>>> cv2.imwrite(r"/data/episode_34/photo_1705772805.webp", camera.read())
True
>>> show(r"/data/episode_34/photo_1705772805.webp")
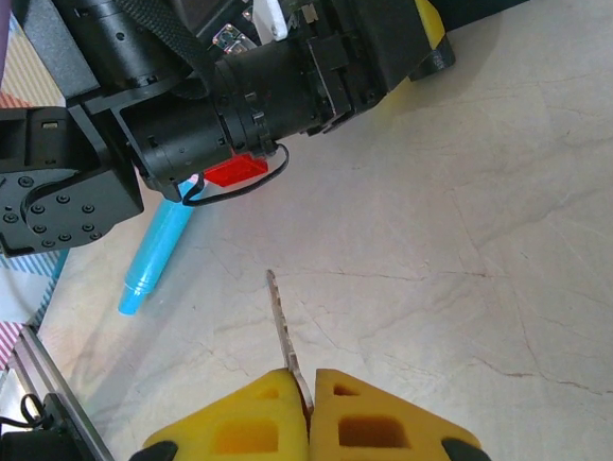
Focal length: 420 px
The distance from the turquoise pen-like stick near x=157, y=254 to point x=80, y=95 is 0.266 meters.
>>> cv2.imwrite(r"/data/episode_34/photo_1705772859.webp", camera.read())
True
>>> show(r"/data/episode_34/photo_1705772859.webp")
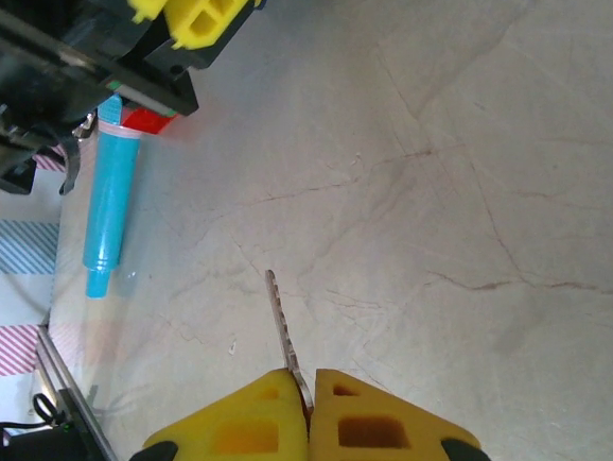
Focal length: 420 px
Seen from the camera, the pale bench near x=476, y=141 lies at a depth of 0.144 meters.
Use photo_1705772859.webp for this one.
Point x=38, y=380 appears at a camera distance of 0.666 meters.
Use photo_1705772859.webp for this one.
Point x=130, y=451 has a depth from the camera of 0.352 meters.
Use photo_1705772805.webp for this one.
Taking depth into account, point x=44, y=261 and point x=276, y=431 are 0.775 meters apart.
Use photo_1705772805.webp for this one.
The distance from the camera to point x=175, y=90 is 0.202 meters.
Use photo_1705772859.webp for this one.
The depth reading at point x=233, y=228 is 0.255 meters.
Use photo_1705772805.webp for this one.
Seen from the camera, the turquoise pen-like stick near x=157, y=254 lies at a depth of 0.429 meters.
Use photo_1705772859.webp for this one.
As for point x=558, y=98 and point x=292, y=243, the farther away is point x=292, y=243.
